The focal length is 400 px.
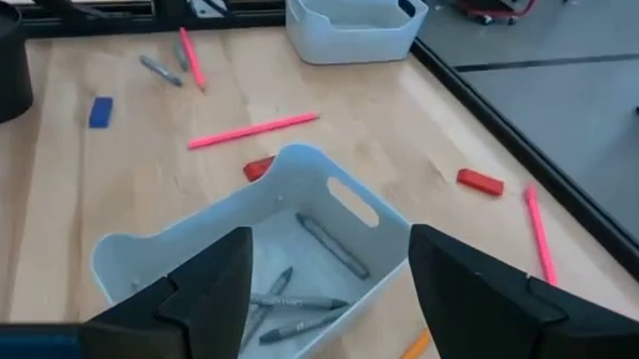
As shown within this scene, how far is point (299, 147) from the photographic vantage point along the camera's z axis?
0.339m

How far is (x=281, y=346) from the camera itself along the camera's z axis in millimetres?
299

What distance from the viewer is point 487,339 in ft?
0.240

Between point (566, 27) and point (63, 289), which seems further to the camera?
point (566, 27)

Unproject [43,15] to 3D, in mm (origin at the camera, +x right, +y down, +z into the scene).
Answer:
(-400, -239, 543)

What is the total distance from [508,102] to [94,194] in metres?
2.313

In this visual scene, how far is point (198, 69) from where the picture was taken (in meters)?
0.540

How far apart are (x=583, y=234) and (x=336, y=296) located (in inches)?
11.07

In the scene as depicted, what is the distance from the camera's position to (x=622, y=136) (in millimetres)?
2189

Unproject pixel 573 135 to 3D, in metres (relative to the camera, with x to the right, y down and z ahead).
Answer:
(1.301, -0.228, 2.131)

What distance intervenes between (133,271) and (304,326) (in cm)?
13.5

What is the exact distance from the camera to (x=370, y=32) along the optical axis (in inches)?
22.53

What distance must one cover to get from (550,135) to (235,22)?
1958mm

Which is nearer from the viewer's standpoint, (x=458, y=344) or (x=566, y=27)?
(x=458, y=344)

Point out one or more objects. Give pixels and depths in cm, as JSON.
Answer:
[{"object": "crayon bin", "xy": [302, 183], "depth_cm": 36.3}]

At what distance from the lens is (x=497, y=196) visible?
45.6 centimetres

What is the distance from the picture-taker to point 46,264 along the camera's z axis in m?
0.313

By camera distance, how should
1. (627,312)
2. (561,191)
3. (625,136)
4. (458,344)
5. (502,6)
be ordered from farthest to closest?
(502,6), (625,136), (561,191), (627,312), (458,344)
